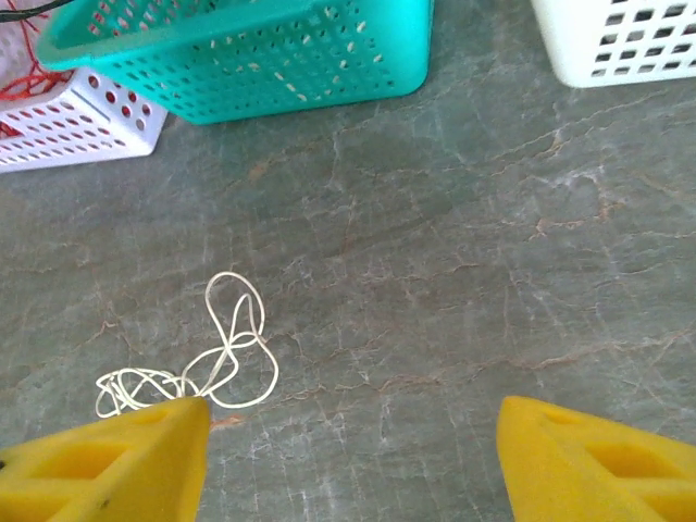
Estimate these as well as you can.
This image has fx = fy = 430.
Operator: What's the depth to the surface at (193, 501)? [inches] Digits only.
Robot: 3.3
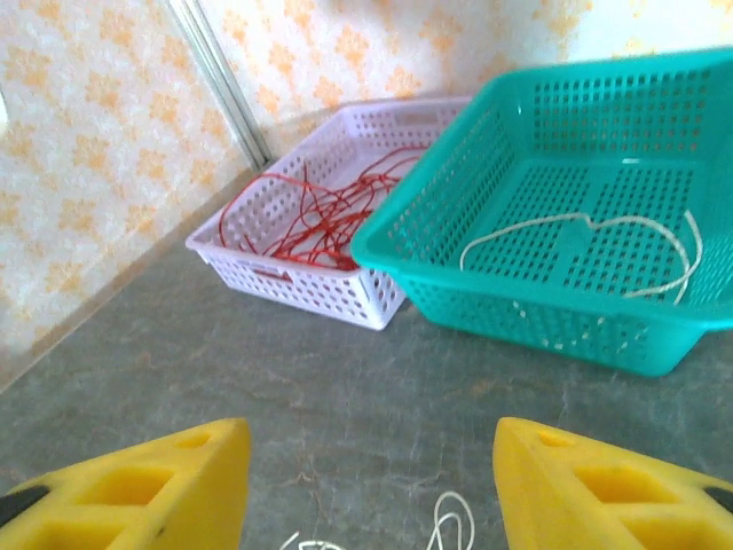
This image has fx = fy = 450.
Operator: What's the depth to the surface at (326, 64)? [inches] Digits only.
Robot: 26.5
